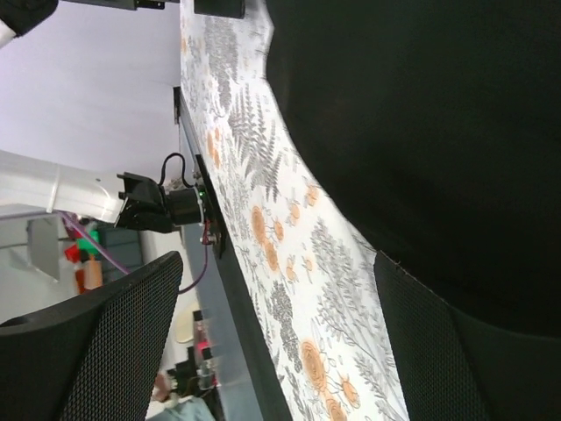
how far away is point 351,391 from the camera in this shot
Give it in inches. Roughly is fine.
Its depth is about 9 inches.

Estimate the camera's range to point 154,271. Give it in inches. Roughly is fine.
Roughly 5 inches from the viewpoint.

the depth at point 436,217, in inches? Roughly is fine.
I'd estimate 5 inches.

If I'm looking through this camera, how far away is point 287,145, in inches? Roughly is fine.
It's about 10 inches away.

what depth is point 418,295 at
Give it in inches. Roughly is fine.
Roughly 4 inches.

